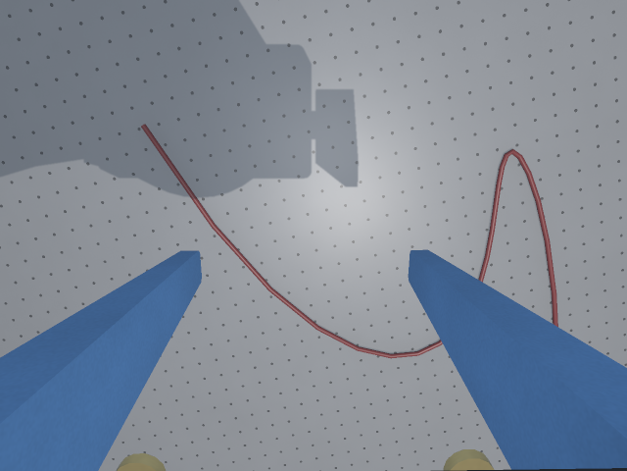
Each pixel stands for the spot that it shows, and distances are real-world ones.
Euclidean distance pixel (312, 94) to pixel (209, 77) = 2.5 inches
distance between pixel (171, 32) and pixel (357, 331) = 8.9 inches
distance from camera to pixel (212, 294) = 10.9 inches
real distance pixel (281, 336) to pixel (212, 294) = 2.3 inches
depth of pixel (171, 32) = 9.3 inches
nearer of pixel (209, 77) and pixel (281, 336) = pixel (209, 77)
estimated depth of pixel (357, 331) = 11.3 inches
camera depth of pixel (312, 94) = 9.7 inches
